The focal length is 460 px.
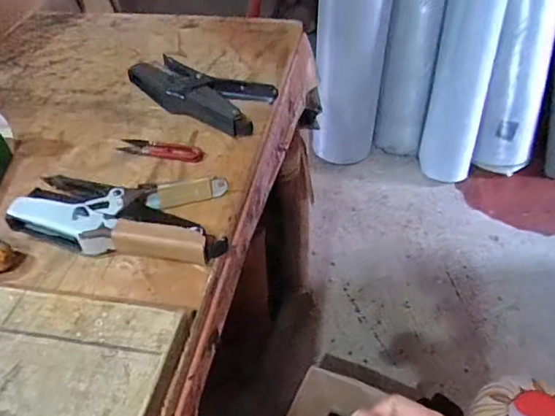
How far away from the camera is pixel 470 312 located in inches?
48.73

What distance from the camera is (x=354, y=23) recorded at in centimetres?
148.4

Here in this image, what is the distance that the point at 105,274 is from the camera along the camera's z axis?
0.384 m

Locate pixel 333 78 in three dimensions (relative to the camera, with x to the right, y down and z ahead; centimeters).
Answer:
(19.7, -45.7, 161.7)

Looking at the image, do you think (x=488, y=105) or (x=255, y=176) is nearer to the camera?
(x=255, y=176)

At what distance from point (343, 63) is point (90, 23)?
0.998 m

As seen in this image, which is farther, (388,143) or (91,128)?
(388,143)

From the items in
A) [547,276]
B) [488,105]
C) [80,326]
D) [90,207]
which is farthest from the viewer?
[488,105]

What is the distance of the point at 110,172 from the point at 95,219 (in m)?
0.112

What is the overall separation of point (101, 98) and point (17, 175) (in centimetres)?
16.3

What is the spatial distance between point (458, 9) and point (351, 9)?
0.318 metres

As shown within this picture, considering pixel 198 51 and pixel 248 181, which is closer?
pixel 248 181

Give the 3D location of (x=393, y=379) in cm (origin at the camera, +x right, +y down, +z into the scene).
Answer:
(28.3, 41.8, 111.9)

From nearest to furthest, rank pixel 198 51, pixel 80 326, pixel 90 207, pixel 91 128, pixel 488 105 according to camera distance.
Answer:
1. pixel 80 326
2. pixel 90 207
3. pixel 91 128
4. pixel 198 51
5. pixel 488 105

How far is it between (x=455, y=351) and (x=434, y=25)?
3.173 feet

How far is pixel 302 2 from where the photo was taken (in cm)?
150.5

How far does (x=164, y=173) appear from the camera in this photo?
0.479 meters

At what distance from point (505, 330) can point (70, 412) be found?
1171mm

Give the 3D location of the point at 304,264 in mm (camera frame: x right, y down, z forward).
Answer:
(70, 145, 1174)

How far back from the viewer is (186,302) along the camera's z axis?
0.356 metres

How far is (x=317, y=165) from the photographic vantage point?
5.580ft

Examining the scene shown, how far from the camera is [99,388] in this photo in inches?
11.41

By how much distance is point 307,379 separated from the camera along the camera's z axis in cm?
89.2
